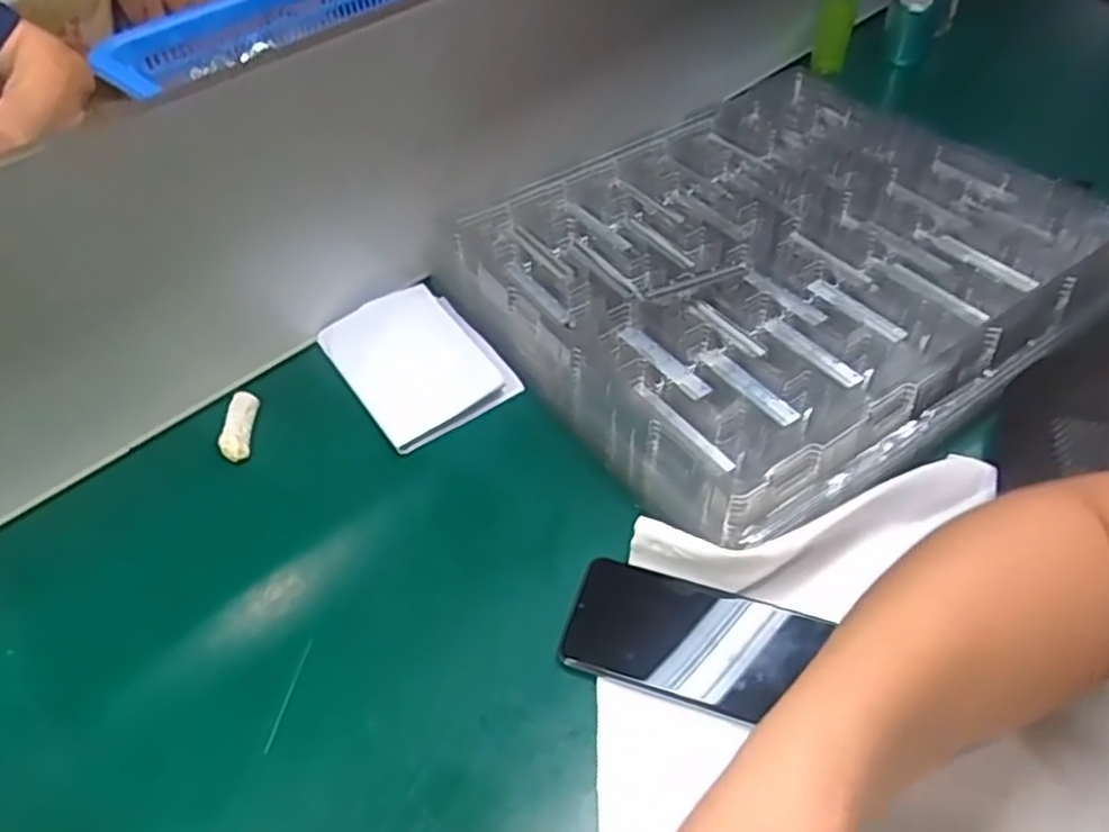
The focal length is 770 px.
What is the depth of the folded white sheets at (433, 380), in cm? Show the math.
Edge pixels: (373, 299), (464, 423)
True size ≈ 12.2 cm
Size in the image = sqrt((464 - 373)^2 + (423 - 299)^2) = 154 px
Depth = focal length * true size / size in the image = 770 * 12.2 / 154 = 61.0 cm
